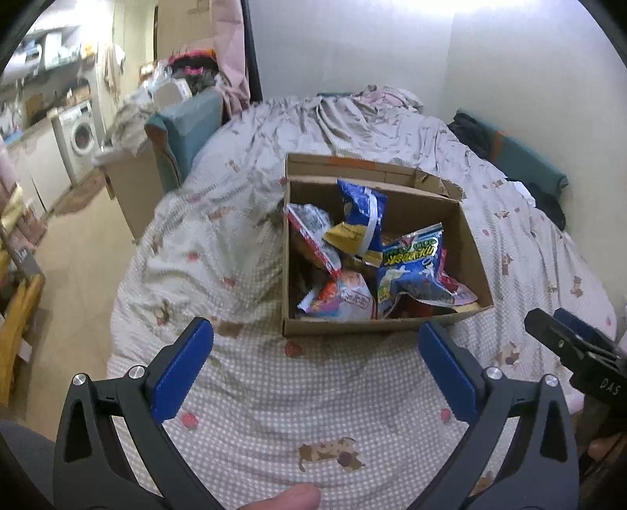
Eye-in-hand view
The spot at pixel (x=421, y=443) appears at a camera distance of 20.1 cm.
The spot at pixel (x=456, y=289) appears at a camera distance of 31.8 cm.
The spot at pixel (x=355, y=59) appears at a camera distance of 121.7 cm.
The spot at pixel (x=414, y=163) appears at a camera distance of 69.2 cm.
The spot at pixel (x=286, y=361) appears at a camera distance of 26.9 cm.
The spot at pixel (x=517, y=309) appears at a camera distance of 32.9 cm.
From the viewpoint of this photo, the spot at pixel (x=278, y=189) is 52.2 cm away.
